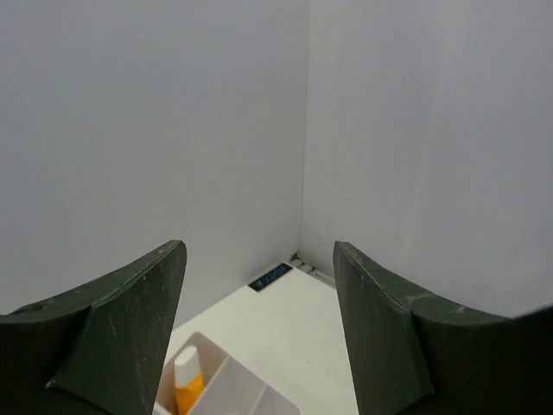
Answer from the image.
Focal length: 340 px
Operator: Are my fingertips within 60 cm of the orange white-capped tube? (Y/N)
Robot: Y.
